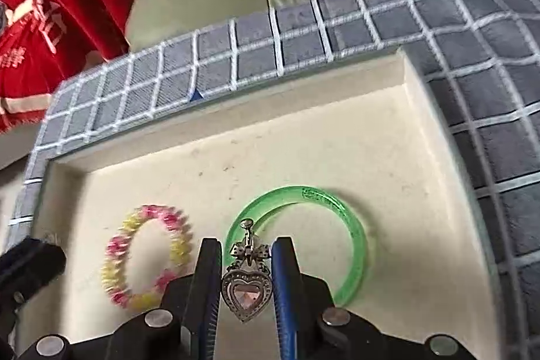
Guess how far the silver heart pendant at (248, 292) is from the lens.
12.1 centimetres
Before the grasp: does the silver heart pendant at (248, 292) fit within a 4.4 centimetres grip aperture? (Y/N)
Y
